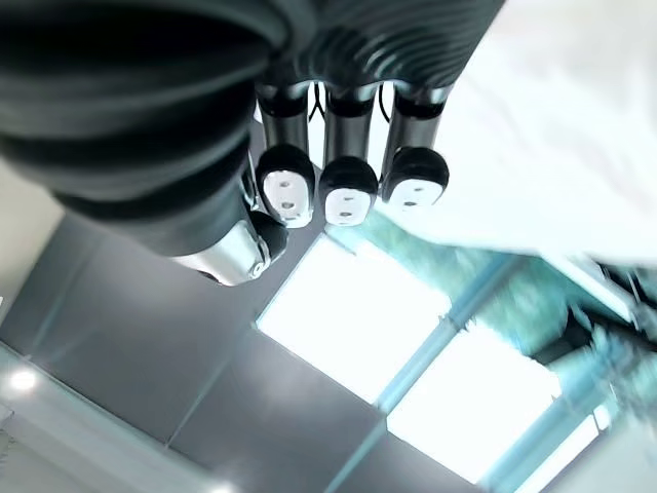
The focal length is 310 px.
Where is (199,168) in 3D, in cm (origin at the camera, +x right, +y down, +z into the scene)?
(-2.6, -2.0, 6.8)

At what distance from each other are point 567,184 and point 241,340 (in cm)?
222.8

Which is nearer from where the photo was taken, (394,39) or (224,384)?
(394,39)

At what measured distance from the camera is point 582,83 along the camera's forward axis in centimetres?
25.1

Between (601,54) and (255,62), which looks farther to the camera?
(601,54)

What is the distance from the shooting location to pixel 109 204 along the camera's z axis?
0.071m

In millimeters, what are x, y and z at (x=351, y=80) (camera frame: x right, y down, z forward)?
(8, -44, 77)

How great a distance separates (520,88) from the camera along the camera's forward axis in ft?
0.953

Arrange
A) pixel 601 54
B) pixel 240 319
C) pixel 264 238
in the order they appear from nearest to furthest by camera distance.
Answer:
pixel 264 238
pixel 601 54
pixel 240 319

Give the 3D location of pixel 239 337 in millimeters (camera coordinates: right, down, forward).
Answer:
(-595, 583, 2290)

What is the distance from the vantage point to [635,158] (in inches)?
11.04

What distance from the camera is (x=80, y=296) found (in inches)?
87.66

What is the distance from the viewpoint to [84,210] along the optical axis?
0.073 metres

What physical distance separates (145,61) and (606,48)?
310 millimetres

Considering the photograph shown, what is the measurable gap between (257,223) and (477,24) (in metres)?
0.104

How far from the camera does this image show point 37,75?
0.043 metres

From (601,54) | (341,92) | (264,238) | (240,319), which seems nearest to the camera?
(341,92)

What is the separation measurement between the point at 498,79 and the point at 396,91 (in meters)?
0.273

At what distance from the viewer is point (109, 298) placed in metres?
2.228

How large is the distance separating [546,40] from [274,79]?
0.911 ft

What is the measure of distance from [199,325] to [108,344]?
0.692 m

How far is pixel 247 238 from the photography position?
120mm

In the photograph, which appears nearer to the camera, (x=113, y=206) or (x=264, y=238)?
(x=113, y=206)
